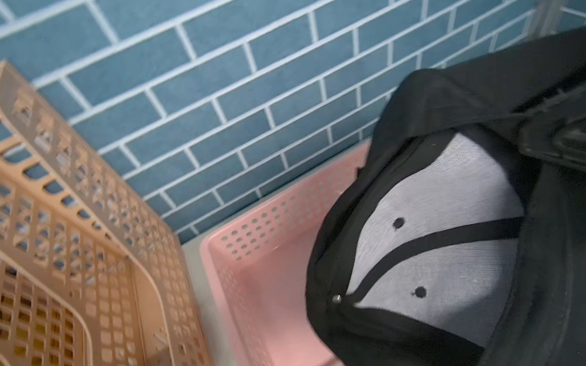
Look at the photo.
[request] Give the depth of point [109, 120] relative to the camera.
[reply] about 0.36 m
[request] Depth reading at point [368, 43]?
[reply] about 0.45 m
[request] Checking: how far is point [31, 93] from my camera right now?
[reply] about 0.31 m
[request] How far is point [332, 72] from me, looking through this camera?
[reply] about 0.45 m
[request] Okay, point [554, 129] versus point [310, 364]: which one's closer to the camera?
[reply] point [554, 129]
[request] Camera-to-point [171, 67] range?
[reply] about 0.36 m
